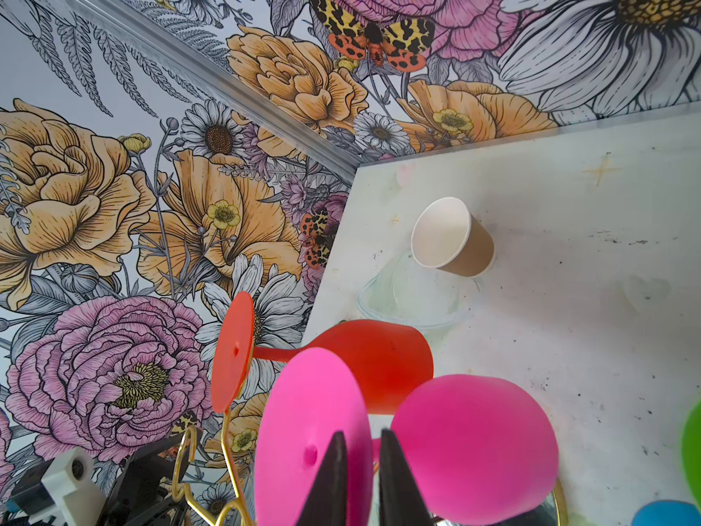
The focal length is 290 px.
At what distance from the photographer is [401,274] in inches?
20.80

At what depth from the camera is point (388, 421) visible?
1.506 ft

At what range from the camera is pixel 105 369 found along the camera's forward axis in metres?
0.59

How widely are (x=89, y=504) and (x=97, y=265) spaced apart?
39.4 centimetres

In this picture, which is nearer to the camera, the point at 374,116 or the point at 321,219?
the point at 374,116

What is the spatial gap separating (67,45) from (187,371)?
582 millimetres

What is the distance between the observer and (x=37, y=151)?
1.661 feet

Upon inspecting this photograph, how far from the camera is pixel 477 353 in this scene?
0.38m

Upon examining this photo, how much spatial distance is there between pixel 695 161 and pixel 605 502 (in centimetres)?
30.6

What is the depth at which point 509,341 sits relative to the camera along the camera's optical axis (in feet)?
1.14

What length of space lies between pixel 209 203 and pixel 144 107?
0.18 metres

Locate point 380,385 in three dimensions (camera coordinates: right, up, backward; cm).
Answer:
(2.5, -9.7, -24.0)

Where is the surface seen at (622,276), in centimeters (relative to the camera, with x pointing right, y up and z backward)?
(27.3, -1.3, -28.3)

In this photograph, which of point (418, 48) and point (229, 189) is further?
point (229, 189)

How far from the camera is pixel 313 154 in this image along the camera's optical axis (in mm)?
752

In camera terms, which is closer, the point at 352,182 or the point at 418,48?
the point at 418,48

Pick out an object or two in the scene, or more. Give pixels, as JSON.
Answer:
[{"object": "pink wine glass", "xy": [474, 446]}, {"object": "red wine glass", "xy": [373, 360]}]

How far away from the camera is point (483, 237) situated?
364 mm
